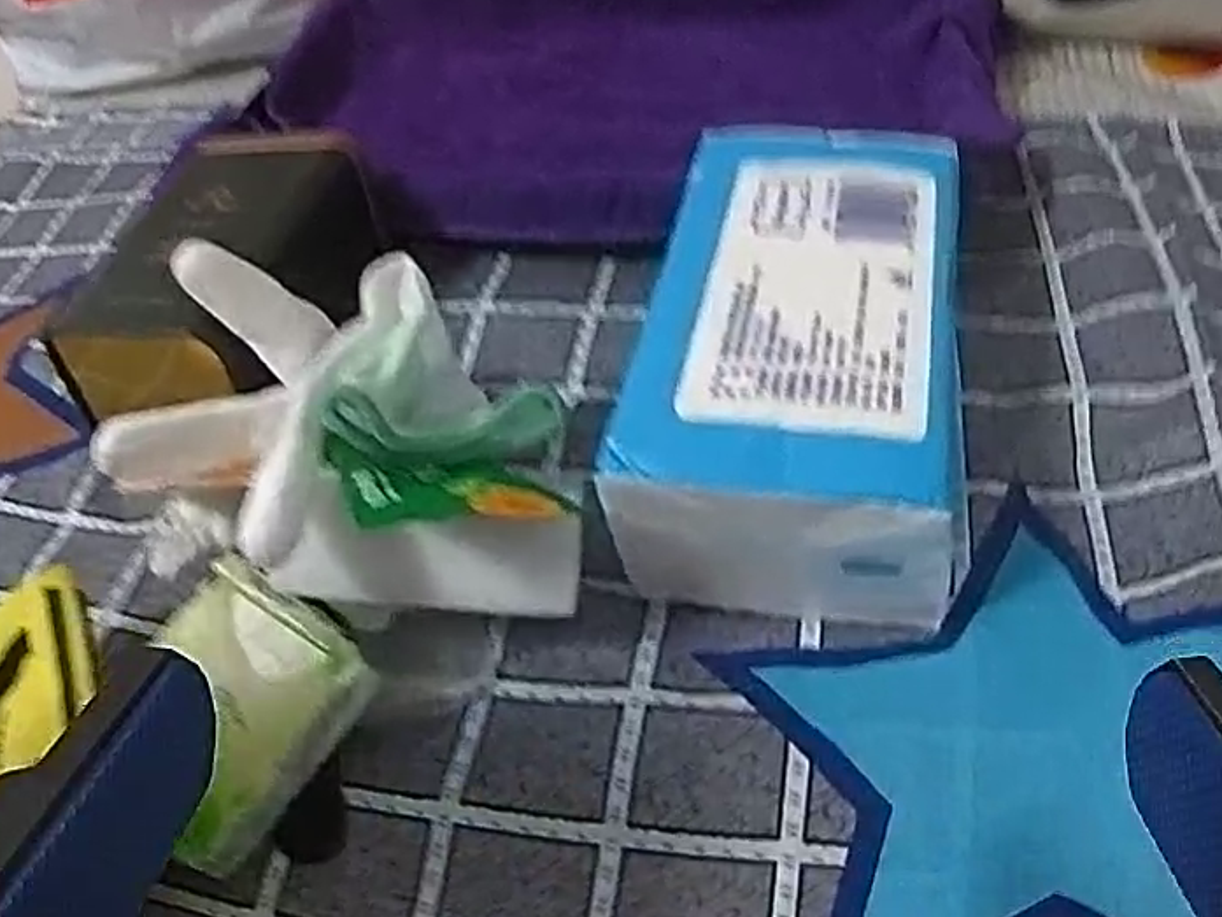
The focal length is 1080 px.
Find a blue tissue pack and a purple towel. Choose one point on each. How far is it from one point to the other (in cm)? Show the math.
Blue tissue pack: at (782, 451), depth ≈ 26.3 cm
Purple towel: at (519, 102), depth ≈ 51.2 cm
Gap across the image ≈ 17.7 cm
Depth gap = 51.2 - 26.3 = 24.9 cm
Straight-line distance = √(gap across the image² + depth gap²) = √(17.7² + 24.9²) = 30.5 cm
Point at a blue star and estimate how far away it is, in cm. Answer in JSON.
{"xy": [977, 751], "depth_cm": 25.1}
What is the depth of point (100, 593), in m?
0.310
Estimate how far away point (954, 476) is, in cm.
25.8
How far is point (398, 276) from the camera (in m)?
0.298
